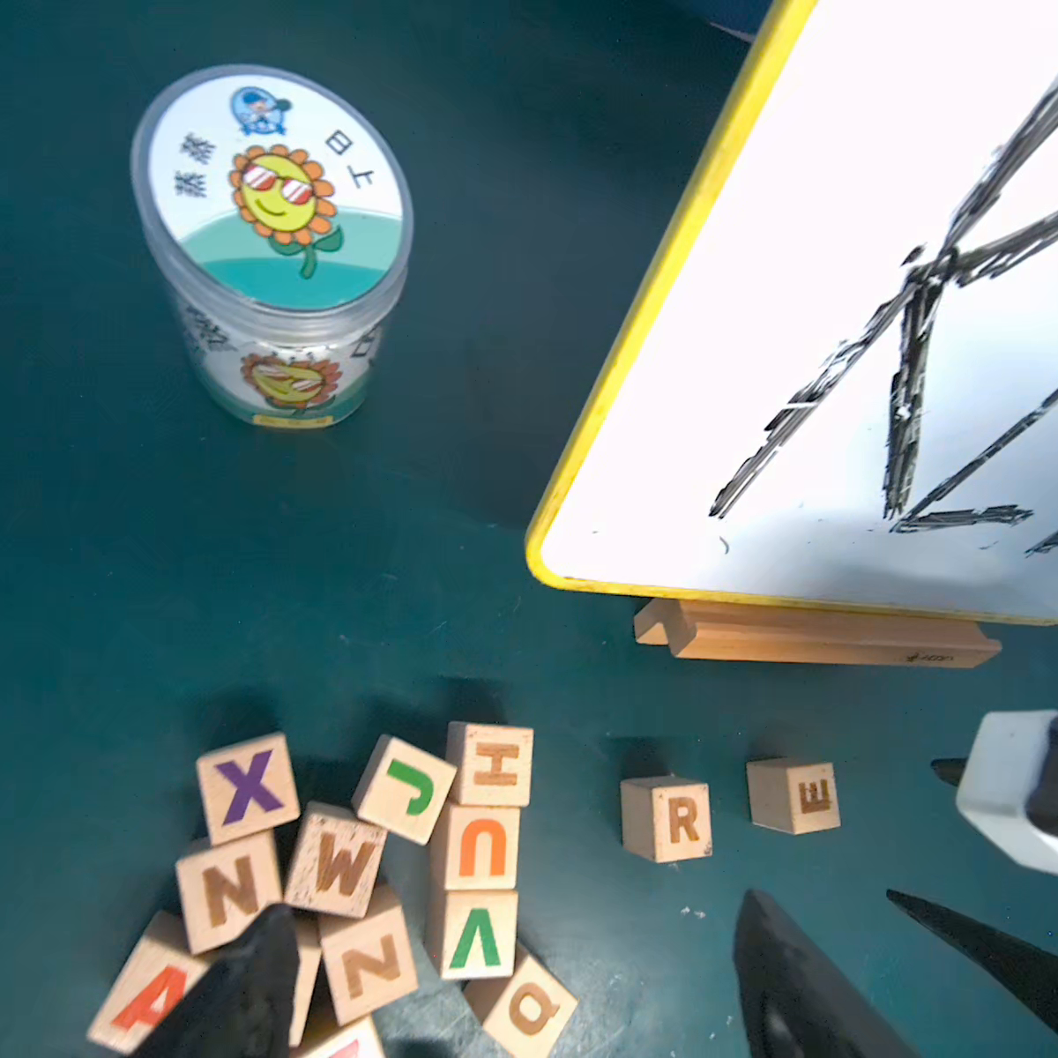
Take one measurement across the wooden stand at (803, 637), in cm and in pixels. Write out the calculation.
True span ≈ 19.3 cm
Edge pixels: (634, 625), (998, 651)
Apparent span = √((998 − 634)² + (651 − 625)²) = 365 px
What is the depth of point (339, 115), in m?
0.20
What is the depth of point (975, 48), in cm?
11.5
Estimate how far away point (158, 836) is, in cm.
22.1
